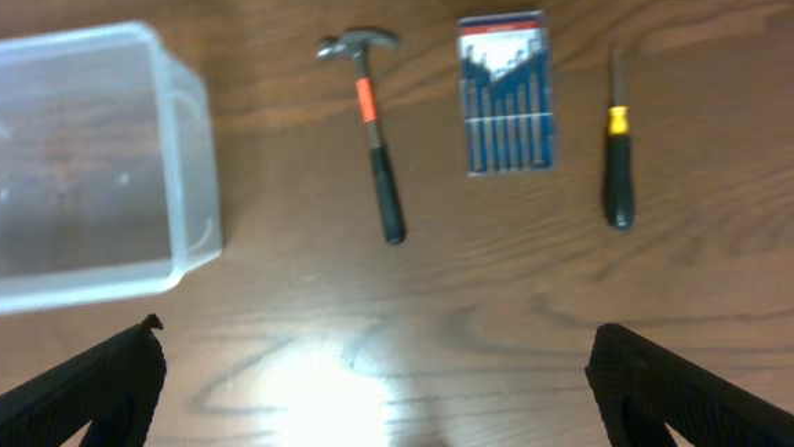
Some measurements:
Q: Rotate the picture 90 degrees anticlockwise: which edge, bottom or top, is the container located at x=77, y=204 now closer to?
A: Bottom
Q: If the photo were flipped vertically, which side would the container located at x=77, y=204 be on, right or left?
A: Left
